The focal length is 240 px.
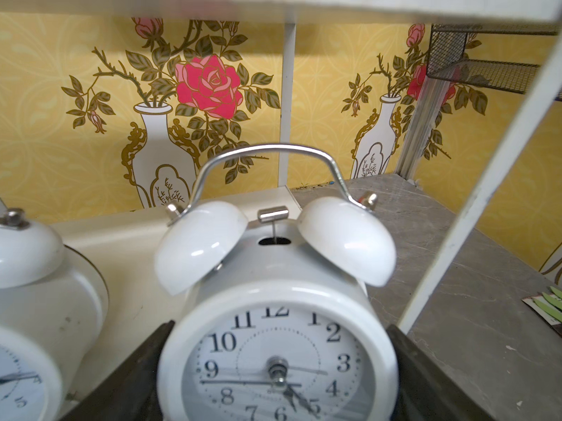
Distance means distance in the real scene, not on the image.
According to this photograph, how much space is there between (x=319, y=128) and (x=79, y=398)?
578 millimetres

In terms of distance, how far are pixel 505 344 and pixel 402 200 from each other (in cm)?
32.7

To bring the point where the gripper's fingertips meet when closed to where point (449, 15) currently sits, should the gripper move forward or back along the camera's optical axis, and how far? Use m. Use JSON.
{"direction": "back", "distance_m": 0.043}

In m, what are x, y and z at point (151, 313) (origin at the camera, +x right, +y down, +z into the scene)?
(-0.091, 0.068, 0.165)

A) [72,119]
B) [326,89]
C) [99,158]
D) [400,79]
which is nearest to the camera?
[72,119]

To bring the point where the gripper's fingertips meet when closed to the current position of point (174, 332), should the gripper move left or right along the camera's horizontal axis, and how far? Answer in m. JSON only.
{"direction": "left", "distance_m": 0.026}

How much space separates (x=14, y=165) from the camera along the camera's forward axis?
0.407 metres

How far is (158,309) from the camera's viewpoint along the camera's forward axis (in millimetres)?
168

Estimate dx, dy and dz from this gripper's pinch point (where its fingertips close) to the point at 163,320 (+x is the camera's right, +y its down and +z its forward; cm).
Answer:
(-7.8, 2.3, 6.5)

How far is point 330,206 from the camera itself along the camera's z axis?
0.079 metres

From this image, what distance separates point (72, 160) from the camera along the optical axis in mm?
435

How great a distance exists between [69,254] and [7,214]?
0.035 m

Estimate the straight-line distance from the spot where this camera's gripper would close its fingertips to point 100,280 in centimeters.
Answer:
10.5

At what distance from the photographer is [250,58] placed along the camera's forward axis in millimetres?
450

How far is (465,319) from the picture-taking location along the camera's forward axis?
35.5 cm

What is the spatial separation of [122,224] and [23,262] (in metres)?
0.158

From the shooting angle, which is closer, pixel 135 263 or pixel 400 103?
pixel 135 263

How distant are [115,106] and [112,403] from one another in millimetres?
493

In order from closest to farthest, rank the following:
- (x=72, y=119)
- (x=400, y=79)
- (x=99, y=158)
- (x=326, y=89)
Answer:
(x=72, y=119)
(x=99, y=158)
(x=326, y=89)
(x=400, y=79)

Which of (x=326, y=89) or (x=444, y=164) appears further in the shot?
(x=444, y=164)

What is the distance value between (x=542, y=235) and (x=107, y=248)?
2.344 ft

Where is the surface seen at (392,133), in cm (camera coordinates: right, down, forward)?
(31.4, -20.6, 67.2)

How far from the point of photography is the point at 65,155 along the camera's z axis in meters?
0.427

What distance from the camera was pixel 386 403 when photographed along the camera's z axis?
0.233 ft

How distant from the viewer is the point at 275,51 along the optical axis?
1.508 ft

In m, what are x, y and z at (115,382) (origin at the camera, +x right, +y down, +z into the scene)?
(-0.045, 0.044, 0.064)

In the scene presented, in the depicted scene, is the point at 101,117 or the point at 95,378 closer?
the point at 95,378
